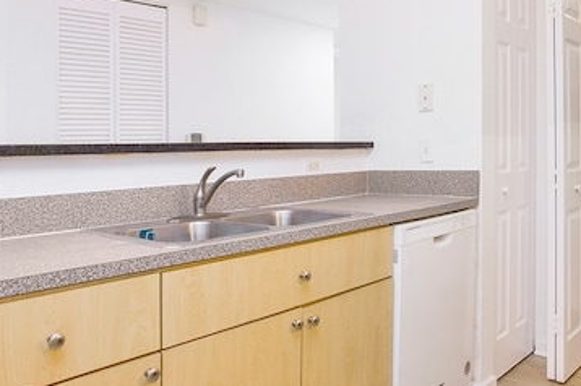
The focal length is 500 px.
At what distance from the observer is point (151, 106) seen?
3.68 m

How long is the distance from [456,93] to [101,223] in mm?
1566

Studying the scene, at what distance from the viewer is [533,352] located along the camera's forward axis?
9.02ft

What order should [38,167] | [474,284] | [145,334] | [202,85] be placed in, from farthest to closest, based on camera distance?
1. [202,85]
2. [474,284]
3. [38,167]
4. [145,334]

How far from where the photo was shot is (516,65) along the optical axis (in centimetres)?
244

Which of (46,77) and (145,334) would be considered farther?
(46,77)

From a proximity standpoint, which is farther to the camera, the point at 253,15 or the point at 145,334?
the point at 253,15

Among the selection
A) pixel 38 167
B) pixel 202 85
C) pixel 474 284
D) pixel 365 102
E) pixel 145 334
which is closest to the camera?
pixel 145 334

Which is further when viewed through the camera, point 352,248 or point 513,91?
point 513,91

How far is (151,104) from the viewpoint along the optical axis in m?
3.68

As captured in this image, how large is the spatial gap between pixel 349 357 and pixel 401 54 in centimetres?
148

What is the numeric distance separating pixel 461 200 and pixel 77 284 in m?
1.59

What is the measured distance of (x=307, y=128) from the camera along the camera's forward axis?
4982 mm

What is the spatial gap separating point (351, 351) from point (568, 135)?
1551mm

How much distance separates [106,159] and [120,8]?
7.37ft

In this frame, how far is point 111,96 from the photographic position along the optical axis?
3403mm

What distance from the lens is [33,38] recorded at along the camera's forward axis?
9.62 ft

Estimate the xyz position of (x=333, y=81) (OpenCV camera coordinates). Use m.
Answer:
(0.46, -1.19, 5.25)

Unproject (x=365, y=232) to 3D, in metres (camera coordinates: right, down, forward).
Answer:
(0.25, 0.13, 1.65)

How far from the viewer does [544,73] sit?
2.61m

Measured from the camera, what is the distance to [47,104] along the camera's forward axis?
300 centimetres

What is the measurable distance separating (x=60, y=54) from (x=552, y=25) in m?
2.79

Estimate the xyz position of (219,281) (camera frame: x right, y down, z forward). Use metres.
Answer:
(-0.17, 0.21, 1.26)
